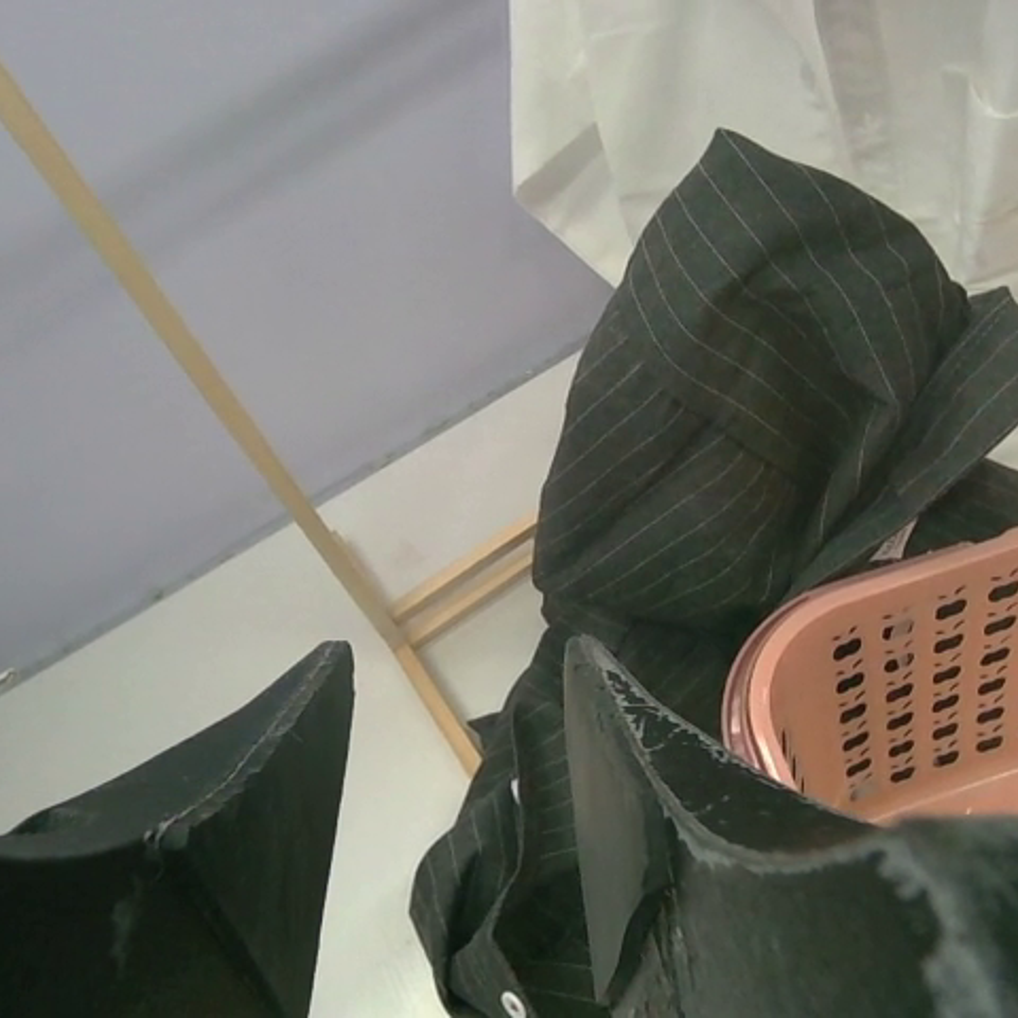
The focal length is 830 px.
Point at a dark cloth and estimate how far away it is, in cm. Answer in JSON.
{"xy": [792, 393], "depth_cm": 29.9}
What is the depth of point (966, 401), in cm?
29.1
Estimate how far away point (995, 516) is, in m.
0.447
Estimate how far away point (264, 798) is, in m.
0.090
